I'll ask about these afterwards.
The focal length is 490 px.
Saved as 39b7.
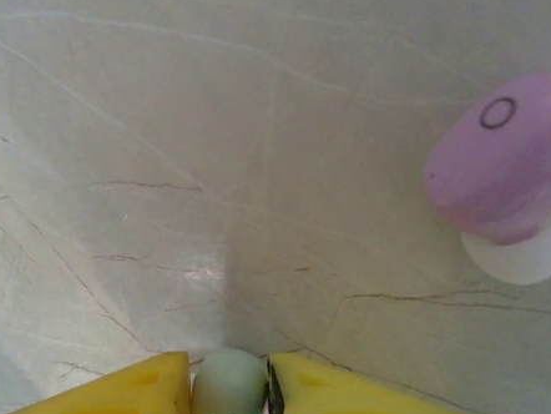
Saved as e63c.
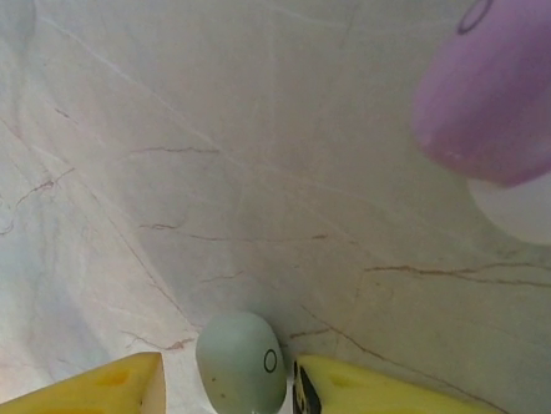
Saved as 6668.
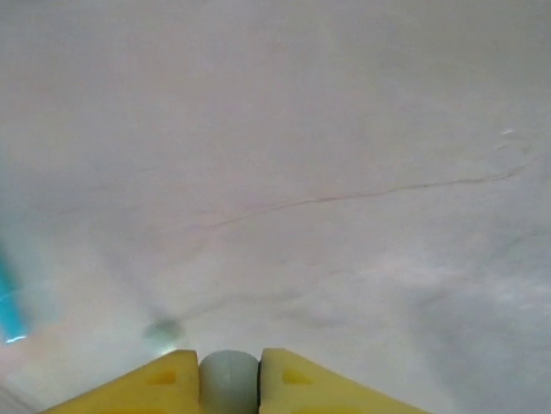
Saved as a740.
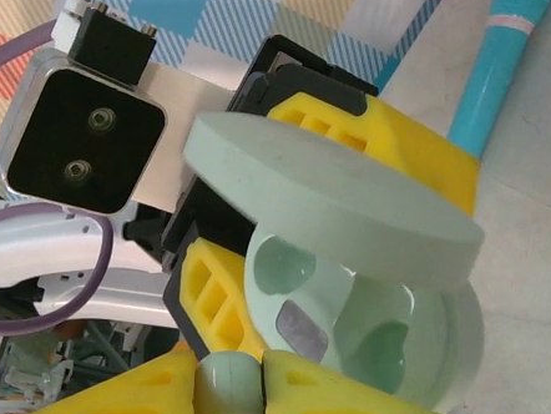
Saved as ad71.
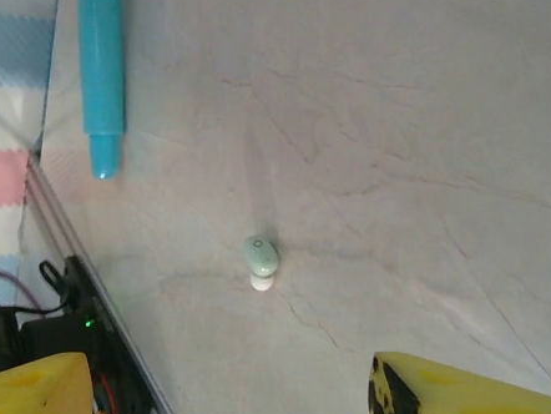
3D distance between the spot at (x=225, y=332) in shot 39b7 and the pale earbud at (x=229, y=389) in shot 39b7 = 1.4 cm
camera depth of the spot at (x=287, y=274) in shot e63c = 8.7 cm
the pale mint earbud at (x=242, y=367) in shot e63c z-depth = 8.7 cm
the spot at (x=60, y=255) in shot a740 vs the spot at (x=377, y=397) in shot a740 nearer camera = The spot at (x=377, y=397) in shot a740
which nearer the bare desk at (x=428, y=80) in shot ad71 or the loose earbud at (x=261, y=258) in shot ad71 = The bare desk
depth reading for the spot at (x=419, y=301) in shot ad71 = 19.1 cm
